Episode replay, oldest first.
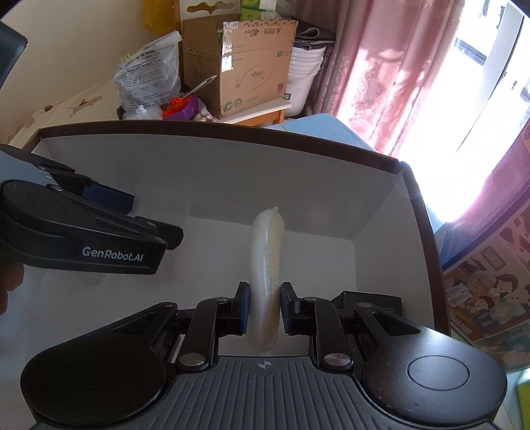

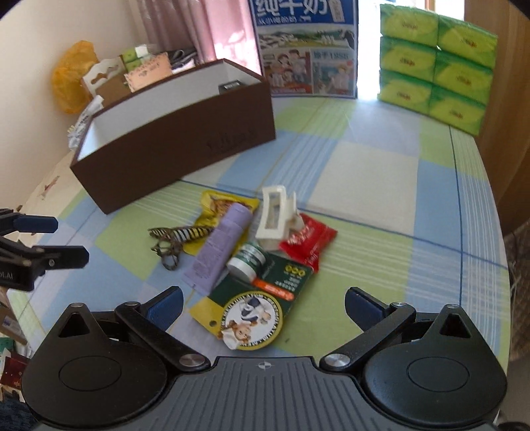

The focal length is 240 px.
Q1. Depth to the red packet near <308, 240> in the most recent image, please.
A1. 26.2 centimeters.

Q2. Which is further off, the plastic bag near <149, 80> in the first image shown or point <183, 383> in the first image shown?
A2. The plastic bag near <149, 80> in the first image shown.

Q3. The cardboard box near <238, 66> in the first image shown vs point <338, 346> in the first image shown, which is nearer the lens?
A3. Point <338, 346> in the first image shown.

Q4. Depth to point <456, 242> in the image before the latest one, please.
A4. 17.9 centimeters.

